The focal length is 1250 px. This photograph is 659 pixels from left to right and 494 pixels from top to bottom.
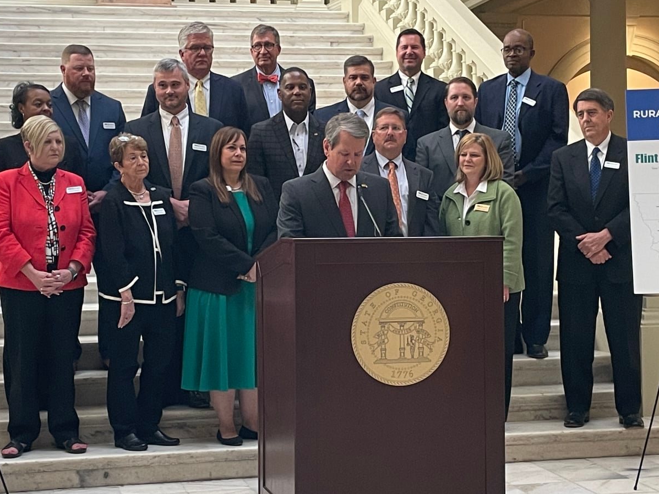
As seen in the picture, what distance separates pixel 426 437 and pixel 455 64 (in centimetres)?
543

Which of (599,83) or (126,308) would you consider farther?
(599,83)

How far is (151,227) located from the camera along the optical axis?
5.96 m

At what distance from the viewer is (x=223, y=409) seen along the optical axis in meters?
6.11

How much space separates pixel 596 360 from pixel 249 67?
4.55 m

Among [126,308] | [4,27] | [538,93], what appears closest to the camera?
[126,308]

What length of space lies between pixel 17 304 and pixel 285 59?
5.45 meters

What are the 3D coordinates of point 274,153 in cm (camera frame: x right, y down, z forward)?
(-28, -48, 639)

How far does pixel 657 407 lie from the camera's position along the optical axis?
666cm

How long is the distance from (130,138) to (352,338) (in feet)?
6.49

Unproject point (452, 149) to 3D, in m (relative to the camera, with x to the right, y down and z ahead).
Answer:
(0.65, -0.51, 6.55)

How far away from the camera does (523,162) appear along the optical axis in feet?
23.0

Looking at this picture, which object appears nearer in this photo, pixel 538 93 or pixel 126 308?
pixel 126 308

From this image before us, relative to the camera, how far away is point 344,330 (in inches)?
173

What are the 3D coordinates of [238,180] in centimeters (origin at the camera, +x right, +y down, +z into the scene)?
(-44, -33, 605)

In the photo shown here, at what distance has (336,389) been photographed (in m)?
4.41

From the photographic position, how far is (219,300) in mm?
6059

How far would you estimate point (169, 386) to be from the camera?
6.39 m

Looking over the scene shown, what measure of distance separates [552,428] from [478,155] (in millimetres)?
1503

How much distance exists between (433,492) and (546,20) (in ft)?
52.1

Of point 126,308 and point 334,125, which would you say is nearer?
point 334,125

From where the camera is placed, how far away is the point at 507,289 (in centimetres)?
606

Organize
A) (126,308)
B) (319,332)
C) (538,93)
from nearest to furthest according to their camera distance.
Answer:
1. (319,332)
2. (126,308)
3. (538,93)
